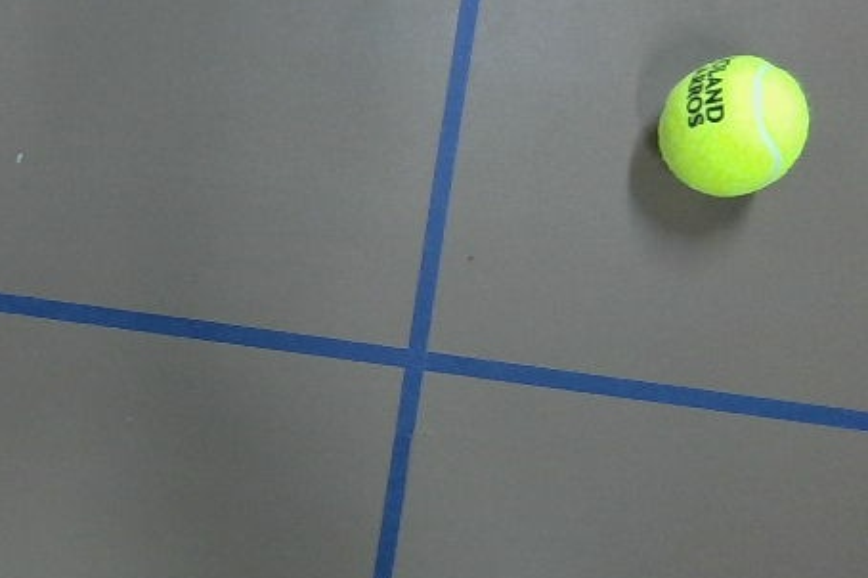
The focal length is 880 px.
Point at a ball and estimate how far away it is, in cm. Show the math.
Location: (737, 117)
Endpoints: (733, 56), (733, 196)
Apparent size = 196 - 56 = 140 px
Physical size ≈ 6.6 cm
Distance = focal length * physical size / apparent size = 880 * 6.6 / 140 = 41.5 cm
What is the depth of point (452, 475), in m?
0.458
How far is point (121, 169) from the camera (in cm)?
45.8
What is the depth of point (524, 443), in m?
0.460
